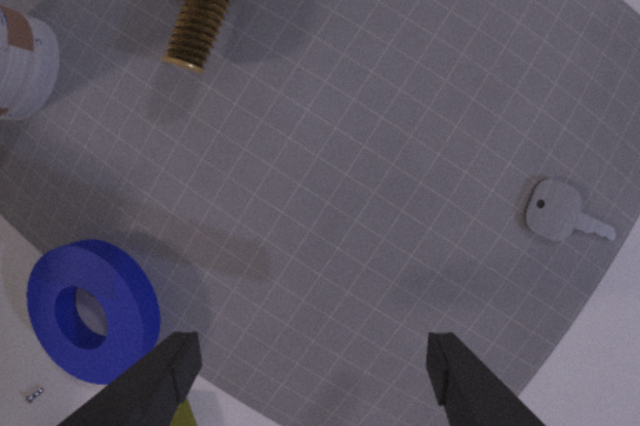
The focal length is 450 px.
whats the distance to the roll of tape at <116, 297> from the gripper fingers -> 9.5 centimetres
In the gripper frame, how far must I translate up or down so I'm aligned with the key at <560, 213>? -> up by 3.9 centimetres
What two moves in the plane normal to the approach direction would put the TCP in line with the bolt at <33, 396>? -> left by 17.3 centimetres, down by 7.7 centimetres
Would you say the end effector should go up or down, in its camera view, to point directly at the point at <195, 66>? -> up
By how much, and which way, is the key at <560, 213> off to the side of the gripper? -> right by 10.7 centimetres
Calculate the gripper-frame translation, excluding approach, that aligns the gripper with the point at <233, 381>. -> left by 4.1 centimetres, down by 4.4 centimetres
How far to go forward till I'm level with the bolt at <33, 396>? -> 4.5 centimetres
